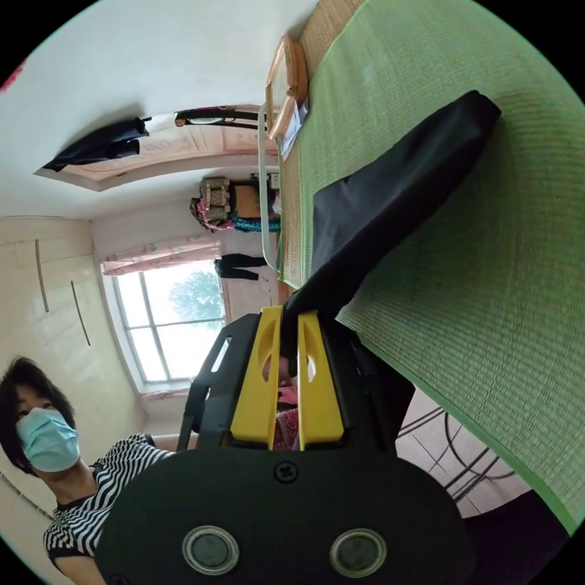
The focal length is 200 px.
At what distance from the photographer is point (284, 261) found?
2.753 feet

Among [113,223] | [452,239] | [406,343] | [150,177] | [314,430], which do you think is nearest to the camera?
[314,430]

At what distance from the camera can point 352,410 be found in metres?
0.062

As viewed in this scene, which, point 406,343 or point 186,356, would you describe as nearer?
point 406,343

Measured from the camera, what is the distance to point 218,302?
123.29 inches

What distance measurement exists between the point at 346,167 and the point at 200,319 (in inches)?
130.07

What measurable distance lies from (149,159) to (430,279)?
2032 millimetres

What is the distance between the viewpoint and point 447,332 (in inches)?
6.87

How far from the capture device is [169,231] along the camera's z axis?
244.1 centimetres

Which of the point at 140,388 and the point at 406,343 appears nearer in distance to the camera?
the point at 406,343

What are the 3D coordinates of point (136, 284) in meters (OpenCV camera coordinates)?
(-2.502, -0.192, 2.717)

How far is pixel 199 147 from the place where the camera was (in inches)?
51.44

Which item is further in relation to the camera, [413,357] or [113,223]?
[113,223]

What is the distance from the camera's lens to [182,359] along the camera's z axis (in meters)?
3.240

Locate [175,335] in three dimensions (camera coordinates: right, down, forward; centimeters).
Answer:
(-201.2, 68.9, 310.4)

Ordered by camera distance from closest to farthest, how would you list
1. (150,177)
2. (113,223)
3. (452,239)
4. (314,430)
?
(314,430)
(452,239)
(150,177)
(113,223)

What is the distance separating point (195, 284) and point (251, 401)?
3.251 meters

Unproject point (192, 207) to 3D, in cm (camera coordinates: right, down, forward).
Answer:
(-115.1, -101.6, 212.6)

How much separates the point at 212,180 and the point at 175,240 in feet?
3.580

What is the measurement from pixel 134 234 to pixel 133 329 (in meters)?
1.655

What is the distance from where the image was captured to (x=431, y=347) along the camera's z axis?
0.639 ft

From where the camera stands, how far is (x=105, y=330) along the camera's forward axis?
2.378 meters

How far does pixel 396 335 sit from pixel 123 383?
13.369 feet
